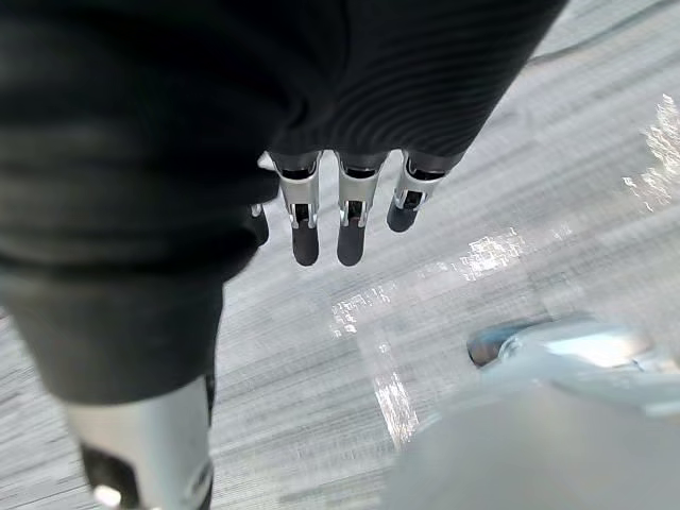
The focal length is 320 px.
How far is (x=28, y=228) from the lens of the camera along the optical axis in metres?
0.057

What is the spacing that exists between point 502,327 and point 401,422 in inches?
8.57

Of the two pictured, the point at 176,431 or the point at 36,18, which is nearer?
the point at 36,18

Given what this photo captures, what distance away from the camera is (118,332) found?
66 mm

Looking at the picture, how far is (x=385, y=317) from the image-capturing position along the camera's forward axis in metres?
0.545

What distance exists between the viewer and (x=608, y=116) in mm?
497

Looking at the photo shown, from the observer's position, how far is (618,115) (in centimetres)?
49.2

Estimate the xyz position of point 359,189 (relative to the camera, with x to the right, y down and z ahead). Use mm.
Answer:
(12, -32, 130)

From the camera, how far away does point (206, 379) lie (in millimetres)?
87

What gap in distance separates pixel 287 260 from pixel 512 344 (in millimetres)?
407

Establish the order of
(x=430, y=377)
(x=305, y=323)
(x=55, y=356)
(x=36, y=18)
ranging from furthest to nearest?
(x=305, y=323)
(x=430, y=377)
(x=55, y=356)
(x=36, y=18)

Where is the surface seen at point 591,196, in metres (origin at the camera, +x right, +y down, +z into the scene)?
(0.402, -0.112, 0.489)

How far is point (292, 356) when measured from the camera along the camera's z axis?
596 millimetres

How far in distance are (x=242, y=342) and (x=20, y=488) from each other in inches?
32.21

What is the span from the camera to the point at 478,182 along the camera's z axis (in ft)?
1.779

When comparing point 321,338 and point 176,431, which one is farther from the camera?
point 321,338

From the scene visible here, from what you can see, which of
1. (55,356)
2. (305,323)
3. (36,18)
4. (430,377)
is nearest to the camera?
(36,18)

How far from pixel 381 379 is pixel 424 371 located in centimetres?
7.2

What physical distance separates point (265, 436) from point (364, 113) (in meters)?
0.650

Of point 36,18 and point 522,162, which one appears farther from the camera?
point 522,162

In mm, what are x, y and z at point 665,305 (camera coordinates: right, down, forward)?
(462, 51, 430)

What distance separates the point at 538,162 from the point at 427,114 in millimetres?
573

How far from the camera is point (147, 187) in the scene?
4.2 centimetres
